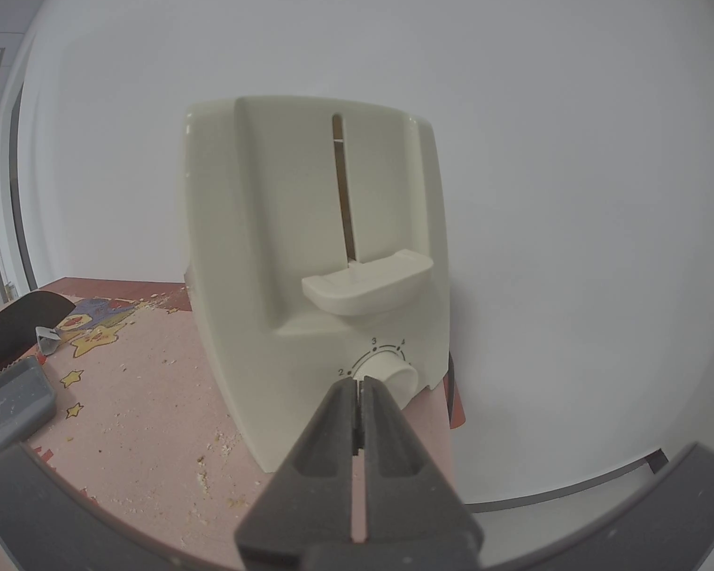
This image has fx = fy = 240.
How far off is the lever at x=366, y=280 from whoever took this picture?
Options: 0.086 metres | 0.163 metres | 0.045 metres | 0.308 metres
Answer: 0.086 metres
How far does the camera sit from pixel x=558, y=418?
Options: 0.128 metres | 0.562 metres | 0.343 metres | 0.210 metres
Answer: 0.343 metres
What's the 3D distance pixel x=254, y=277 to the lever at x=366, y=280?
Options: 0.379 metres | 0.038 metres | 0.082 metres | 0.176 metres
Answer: 0.038 metres
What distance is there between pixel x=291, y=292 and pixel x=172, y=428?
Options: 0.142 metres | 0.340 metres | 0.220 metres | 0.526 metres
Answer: 0.142 metres
